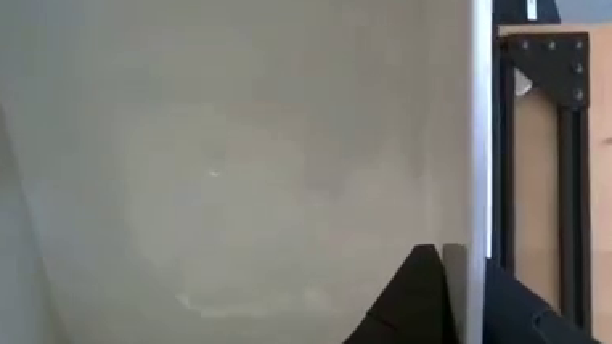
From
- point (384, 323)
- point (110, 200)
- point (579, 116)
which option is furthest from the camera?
point (579, 116)

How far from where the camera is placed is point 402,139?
5.84 inches

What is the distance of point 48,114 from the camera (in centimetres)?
17.2

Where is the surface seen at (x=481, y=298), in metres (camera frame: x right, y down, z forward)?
(0.024, 0.018, 0.069)

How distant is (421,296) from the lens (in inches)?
3.06

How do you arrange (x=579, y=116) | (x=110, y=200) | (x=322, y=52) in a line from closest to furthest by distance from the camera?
(x=322, y=52)
(x=110, y=200)
(x=579, y=116)

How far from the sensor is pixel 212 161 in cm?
16.3

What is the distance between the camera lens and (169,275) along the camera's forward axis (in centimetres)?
17.5

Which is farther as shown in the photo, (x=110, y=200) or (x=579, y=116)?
(x=579, y=116)

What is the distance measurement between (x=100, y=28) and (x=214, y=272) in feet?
0.264

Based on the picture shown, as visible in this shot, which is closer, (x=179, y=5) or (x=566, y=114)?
(x=179, y=5)

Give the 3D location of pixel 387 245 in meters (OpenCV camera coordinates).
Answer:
(0.025, 0.022, 0.157)

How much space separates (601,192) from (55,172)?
14.07 inches

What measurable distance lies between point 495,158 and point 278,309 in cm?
26.7

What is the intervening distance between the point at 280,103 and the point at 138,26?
0.046 m

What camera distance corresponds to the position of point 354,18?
0.144m

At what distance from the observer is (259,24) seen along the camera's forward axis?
0.151 meters

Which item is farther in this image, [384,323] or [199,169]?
[199,169]

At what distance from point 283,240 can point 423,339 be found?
0.332 feet

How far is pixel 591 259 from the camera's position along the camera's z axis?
36.2cm

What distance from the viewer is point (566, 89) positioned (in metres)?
0.379

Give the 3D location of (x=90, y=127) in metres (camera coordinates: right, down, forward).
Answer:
(-0.065, -0.013, 0.169)
